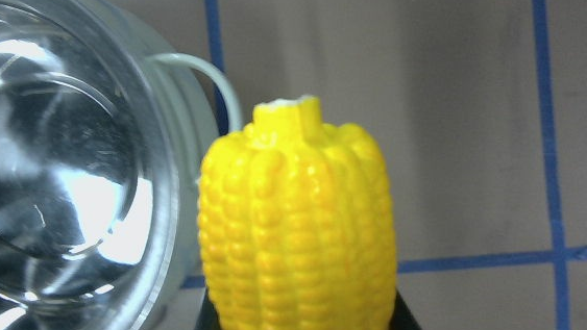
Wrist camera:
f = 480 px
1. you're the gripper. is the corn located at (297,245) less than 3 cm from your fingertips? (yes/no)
No.
